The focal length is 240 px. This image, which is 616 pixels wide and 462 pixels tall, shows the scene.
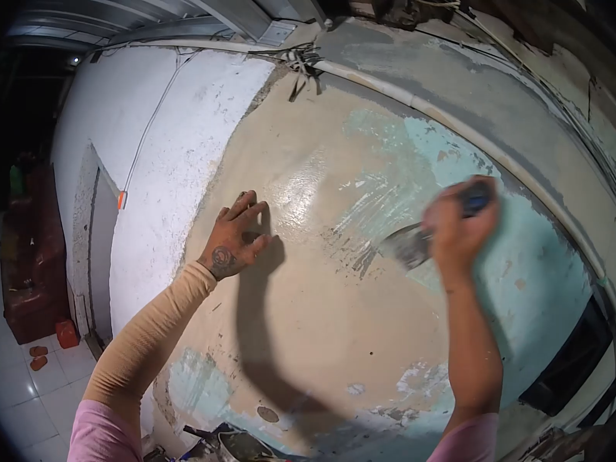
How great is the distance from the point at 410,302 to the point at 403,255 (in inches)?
3.38

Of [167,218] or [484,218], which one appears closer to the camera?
[484,218]

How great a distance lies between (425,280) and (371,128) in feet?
0.864

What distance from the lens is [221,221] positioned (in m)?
0.365

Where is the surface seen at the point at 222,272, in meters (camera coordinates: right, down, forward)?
(-0.128, 0.062, 0.336)

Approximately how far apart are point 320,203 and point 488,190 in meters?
0.260

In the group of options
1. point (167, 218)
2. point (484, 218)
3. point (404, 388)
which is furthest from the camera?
point (167, 218)

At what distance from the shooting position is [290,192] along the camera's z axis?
1.337 feet

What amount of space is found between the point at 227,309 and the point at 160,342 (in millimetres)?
233

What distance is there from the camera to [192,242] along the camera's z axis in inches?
19.49

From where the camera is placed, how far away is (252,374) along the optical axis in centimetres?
47.3

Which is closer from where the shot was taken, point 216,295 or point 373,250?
point 373,250

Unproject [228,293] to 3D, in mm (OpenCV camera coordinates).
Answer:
(-168, 131, 470)

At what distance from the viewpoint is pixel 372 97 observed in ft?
1.150

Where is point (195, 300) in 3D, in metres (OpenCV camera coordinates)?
(-0.162, 0.100, 0.306)

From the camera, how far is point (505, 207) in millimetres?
294

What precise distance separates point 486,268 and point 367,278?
21.1 cm

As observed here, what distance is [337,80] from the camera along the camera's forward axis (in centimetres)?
36.7

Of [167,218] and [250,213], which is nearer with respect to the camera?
[250,213]

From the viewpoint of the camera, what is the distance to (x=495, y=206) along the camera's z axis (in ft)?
0.631

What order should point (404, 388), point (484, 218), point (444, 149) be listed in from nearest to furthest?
point (484, 218), point (444, 149), point (404, 388)

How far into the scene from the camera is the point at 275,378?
17.83 inches

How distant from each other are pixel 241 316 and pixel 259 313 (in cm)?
4.8
